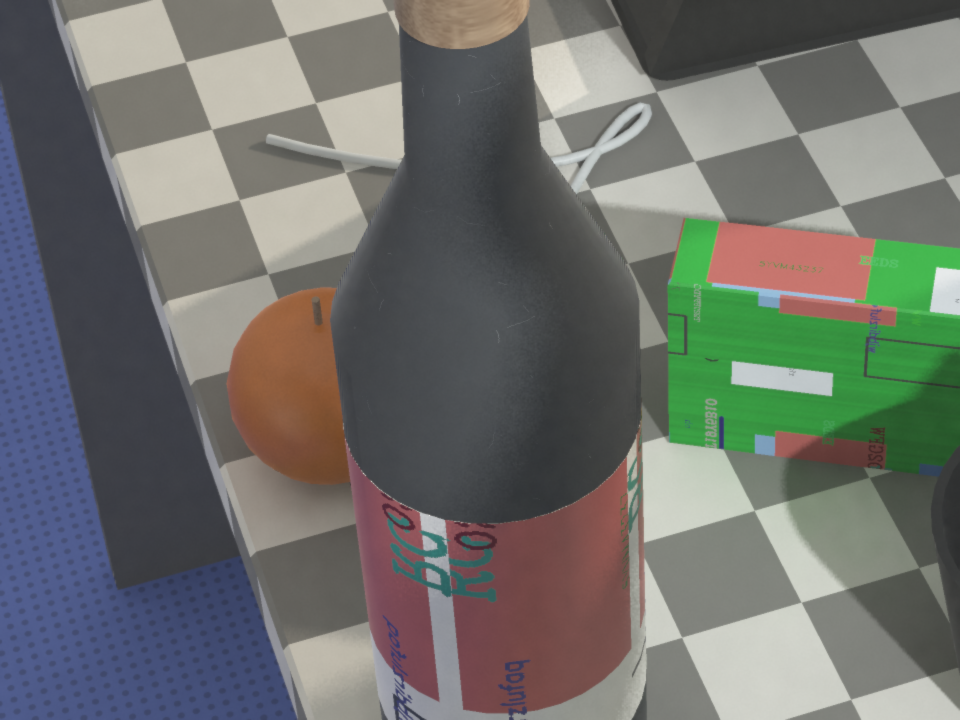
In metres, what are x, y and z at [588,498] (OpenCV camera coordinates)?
(0.027, 0.034, 0.731)

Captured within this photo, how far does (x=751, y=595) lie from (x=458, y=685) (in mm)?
148

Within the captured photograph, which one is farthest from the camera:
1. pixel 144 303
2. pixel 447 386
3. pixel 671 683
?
pixel 144 303

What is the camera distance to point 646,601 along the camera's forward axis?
0.896 m

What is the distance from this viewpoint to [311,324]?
0.903 meters

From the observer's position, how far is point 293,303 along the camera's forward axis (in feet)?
2.991

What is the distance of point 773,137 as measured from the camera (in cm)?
103.2

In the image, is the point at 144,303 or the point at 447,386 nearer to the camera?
the point at 447,386

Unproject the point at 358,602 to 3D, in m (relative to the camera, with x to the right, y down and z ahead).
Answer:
(-0.037, 0.074, 0.901)

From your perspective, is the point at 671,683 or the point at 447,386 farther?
the point at 671,683

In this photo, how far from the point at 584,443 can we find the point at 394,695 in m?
0.123

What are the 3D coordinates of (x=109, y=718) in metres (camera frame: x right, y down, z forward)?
(-0.219, 0.212, 1.746)

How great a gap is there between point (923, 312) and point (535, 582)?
0.186 metres

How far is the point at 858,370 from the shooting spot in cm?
89.5

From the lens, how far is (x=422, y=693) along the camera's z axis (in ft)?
2.587

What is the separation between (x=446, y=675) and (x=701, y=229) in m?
0.190

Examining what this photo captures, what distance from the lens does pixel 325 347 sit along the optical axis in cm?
89.7

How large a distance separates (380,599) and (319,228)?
263 mm

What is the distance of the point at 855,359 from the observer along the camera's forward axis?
35.09 inches

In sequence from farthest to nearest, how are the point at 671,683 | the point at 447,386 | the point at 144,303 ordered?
the point at 144,303, the point at 671,683, the point at 447,386

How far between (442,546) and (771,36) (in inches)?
14.17

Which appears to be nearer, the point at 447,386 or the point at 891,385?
the point at 447,386

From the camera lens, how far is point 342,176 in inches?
40.55
